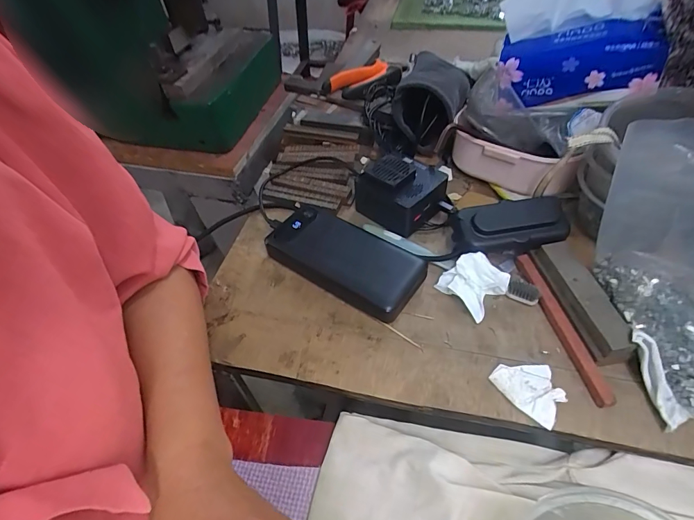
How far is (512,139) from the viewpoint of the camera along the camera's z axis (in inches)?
17.22

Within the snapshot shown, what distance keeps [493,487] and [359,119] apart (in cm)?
43.7

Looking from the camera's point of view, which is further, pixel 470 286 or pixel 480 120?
pixel 480 120

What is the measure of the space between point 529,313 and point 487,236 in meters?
0.079

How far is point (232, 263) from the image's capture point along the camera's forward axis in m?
0.418

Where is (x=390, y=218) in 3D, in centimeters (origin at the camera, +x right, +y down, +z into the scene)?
(4.6, -4.4, 41.6)

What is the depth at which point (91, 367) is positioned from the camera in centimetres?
19.4

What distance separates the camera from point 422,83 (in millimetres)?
453

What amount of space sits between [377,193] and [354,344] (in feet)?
0.520

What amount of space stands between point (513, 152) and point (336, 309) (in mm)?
249

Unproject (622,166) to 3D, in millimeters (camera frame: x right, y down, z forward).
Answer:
(200, -68, 287)

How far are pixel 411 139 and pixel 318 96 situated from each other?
183 mm

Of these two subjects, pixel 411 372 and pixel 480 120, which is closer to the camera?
pixel 411 372

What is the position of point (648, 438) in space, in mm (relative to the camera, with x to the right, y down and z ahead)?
(219, 130, 287)

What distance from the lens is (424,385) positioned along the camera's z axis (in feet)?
1.061

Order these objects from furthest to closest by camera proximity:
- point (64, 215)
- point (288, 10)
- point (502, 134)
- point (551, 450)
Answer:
point (288, 10)
point (502, 134)
point (551, 450)
point (64, 215)

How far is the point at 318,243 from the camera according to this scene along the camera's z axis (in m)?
0.400

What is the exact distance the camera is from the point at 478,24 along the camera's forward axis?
0.771m

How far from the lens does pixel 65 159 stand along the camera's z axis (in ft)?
0.679

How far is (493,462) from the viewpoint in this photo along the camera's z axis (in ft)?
1.024

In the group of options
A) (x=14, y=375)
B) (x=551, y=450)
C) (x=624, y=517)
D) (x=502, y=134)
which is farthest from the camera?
(x=502, y=134)

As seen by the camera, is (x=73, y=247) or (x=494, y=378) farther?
(x=494, y=378)

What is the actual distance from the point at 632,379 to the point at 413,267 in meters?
0.195
